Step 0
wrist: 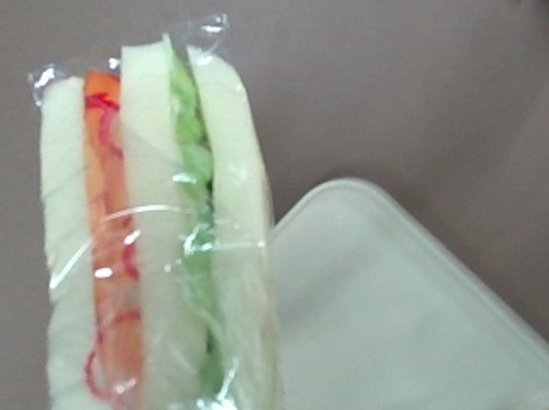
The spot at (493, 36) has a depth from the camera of 15 in.
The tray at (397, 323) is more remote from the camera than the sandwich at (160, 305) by 12 in.
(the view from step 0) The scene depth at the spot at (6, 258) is 16 in.
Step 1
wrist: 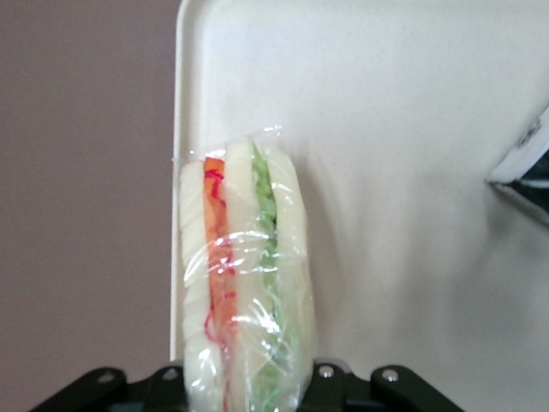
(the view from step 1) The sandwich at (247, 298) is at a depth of 5 in.
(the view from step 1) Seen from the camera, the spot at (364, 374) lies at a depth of 8 in.
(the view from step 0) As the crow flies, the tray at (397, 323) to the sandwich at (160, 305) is 12 in.
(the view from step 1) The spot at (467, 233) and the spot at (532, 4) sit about 4 in from each other.
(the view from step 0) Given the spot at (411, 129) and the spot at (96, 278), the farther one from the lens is the spot at (411, 129).
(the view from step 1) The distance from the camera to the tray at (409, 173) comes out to 7 in.
